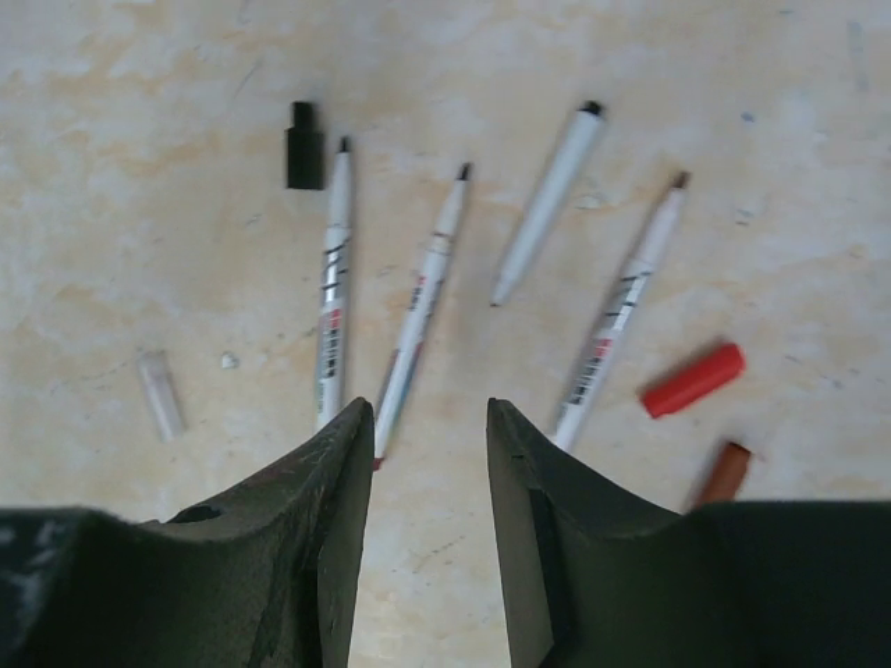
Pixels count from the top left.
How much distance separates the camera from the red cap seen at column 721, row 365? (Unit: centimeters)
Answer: Measured from the camera, the red cap seen at column 721, row 365 is 21.0cm away.
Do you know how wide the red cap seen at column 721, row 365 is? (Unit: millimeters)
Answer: Measured across, the red cap seen at column 721, row 365 comes to 13mm.
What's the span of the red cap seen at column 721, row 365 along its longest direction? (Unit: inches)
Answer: End to end, the red cap seen at column 721, row 365 spans about 1.6in.
